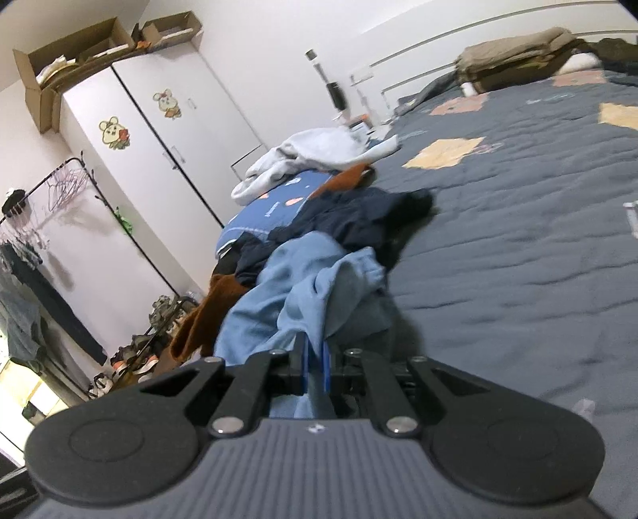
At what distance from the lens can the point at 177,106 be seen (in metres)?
1.686

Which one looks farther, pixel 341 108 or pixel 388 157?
pixel 341 108

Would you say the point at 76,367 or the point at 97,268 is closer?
the point at 76,367

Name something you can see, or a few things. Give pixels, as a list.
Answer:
- light blue garment [311, 288]

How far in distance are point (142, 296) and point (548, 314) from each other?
2.230 m

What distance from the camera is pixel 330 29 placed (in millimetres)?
1349

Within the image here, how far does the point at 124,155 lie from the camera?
143.7 cm

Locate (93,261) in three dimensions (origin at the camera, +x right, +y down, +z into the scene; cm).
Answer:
(-155.4, -5.1, 164.6)

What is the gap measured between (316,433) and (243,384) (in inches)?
1.10

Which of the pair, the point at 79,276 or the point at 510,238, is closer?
the point at 510,238

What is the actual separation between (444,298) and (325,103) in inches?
72.33

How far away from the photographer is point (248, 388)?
0.236 feet

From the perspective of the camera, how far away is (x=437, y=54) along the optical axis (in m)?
1.131

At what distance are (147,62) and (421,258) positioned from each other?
226.3cm

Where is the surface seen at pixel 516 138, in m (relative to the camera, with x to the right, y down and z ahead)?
(0.452, -0.293, 0.513)

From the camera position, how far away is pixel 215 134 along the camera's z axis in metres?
1.927

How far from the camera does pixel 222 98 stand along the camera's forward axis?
1972 millimetres

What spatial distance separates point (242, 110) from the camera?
2.081 m
